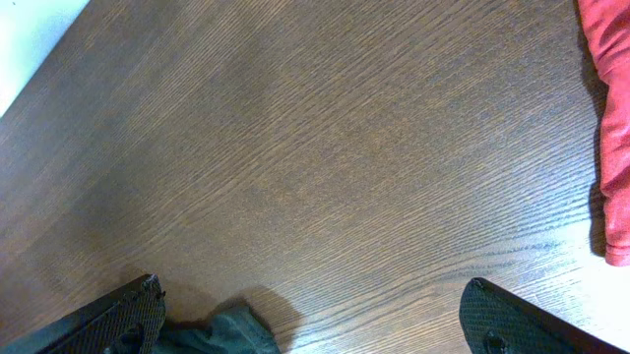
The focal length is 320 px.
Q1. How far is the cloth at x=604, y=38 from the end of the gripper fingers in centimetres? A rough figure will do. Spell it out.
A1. Twenty-four centimetres

